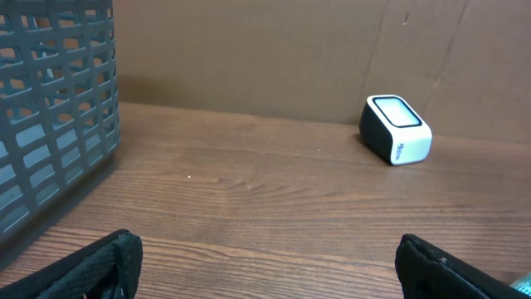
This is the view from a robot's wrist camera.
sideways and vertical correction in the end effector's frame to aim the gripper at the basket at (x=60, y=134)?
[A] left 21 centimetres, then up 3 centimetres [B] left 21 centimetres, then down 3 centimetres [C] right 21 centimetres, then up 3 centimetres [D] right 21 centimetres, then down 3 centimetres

B

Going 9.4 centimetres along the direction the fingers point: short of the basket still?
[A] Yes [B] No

A

